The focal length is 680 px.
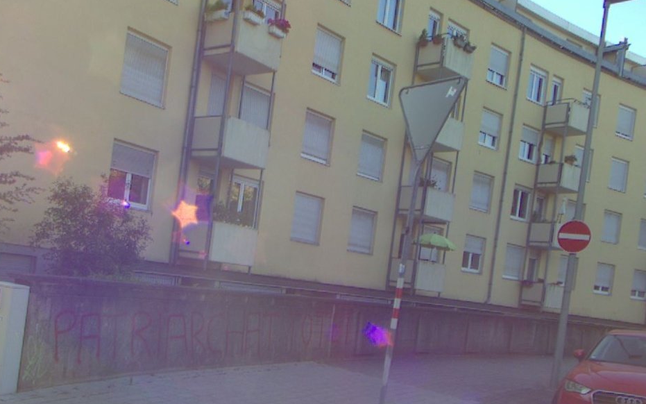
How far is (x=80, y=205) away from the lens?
13502 millimetres

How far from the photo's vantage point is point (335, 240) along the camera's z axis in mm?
25218

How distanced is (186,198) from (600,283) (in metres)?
27.4

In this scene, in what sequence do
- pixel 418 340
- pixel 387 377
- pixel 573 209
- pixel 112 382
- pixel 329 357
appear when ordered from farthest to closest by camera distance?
pixel 573 209, pixel 418 340, pixel 329 357, pixel 387 377, pixel 112 382

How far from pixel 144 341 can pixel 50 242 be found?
30.4ft

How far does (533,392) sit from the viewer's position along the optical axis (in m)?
11.9

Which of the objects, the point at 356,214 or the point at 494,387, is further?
the point at 356,214

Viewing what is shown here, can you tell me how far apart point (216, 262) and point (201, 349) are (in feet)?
33.3

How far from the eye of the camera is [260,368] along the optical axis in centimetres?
942

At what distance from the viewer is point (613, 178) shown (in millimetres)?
39260

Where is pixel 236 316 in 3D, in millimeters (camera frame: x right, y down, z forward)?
(-1172, 1485, 9118)

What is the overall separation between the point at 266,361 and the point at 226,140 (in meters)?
9.94

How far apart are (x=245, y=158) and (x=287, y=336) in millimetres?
9769

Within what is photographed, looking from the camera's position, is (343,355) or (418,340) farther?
(418,340)

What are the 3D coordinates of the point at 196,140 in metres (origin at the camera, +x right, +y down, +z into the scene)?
(-3.57, -1.65, 19.28)

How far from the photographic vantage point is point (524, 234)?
34.5 m

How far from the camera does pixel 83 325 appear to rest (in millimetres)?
6670

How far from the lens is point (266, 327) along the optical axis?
9741 millimetres

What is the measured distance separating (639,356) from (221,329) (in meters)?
6.78

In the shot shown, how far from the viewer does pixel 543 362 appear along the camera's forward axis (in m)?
18.1

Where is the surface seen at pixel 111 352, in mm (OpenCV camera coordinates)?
(-2267, 1540, 7037)

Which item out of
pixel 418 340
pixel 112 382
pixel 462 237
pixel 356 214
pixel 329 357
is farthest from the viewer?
pixel 462 237

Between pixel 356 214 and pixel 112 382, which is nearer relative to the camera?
pixel 112 382
